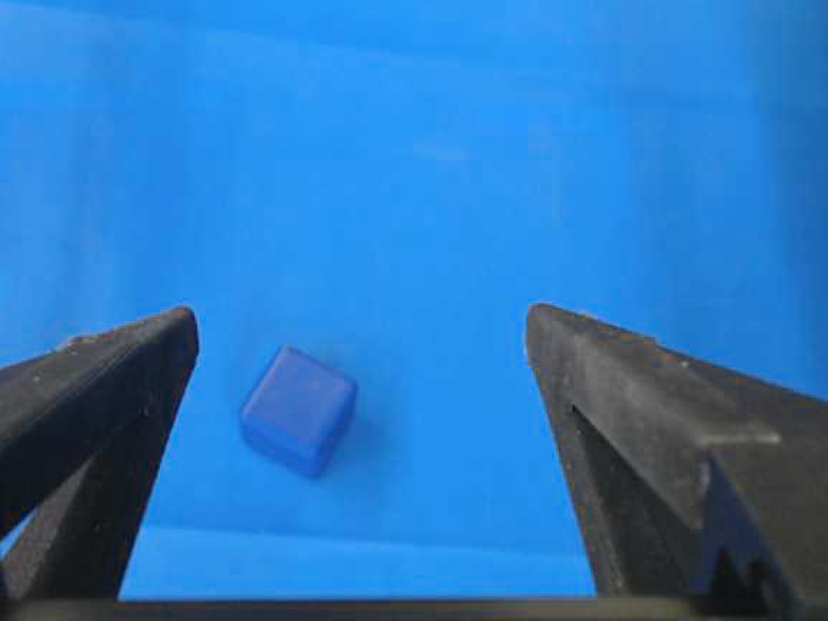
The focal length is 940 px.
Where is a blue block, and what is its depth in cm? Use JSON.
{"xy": [298, 411], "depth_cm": 39.9}
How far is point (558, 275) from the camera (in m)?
0.482
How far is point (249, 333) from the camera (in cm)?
45.3
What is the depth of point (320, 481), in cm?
42.3
